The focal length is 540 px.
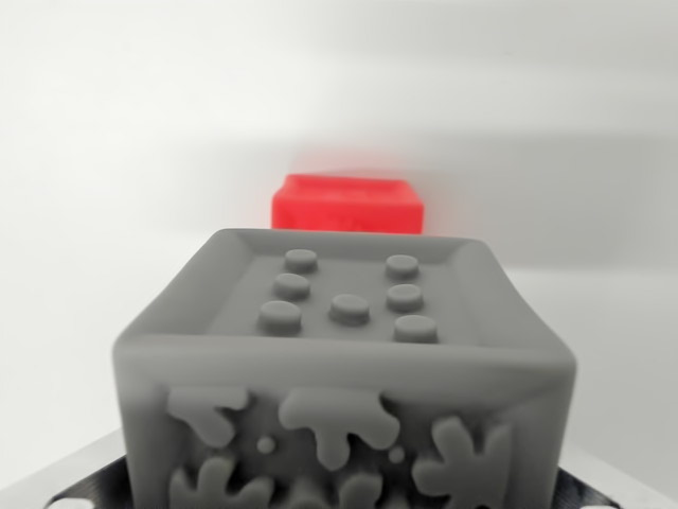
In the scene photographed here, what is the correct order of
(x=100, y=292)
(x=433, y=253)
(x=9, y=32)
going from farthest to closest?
1. (x=100, y=292)
2. (x=9, y=32)
3. (x=433, y=253)

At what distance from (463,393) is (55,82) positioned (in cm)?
23.0

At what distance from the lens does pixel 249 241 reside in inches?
4.08

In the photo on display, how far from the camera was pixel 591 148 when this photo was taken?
23.2cm

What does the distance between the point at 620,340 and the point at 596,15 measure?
145mm

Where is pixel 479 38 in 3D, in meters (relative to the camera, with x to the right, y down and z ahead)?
(0.054, -0.089, 0.221)

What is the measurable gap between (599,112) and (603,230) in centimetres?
5.2

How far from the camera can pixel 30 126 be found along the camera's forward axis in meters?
0.235

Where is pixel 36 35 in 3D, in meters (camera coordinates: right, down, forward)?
(-0.129, -0.092, 0.224)

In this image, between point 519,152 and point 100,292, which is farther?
point 100,292

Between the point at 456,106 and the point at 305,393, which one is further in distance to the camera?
the point at 456,106

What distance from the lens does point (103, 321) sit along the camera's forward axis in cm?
26.0

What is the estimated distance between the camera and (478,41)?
0.725ft

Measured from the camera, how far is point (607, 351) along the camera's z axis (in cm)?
25.8

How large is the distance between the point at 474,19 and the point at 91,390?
0.815 feet

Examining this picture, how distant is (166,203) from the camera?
24.3 centimetres

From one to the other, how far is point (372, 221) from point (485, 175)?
7.2 centimetres

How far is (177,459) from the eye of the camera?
75 millimetres

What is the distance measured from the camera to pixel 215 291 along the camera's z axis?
0.084 m

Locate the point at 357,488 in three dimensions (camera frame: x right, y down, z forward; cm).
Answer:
(0.1, 3.2, 7.4)

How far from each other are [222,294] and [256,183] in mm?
161

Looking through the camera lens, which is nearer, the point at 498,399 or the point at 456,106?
the point at 498,399

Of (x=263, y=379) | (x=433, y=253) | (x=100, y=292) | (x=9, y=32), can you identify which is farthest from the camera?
(x=100, y=292)
